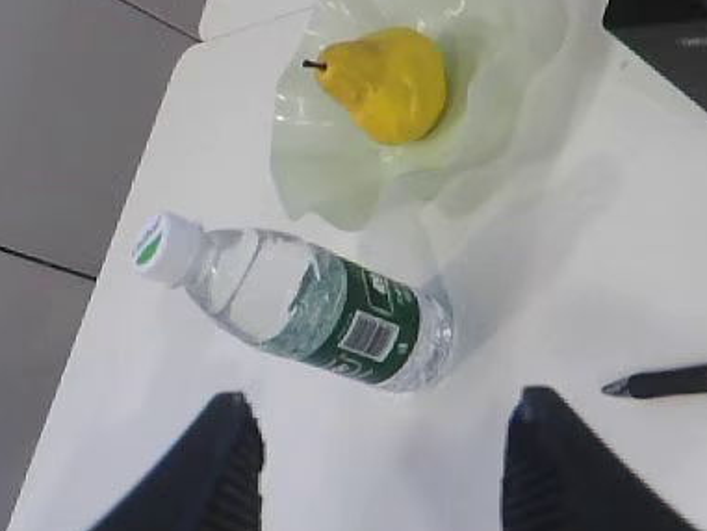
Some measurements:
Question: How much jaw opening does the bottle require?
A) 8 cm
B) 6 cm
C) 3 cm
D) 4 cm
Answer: B)

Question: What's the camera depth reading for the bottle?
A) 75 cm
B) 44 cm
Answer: B)

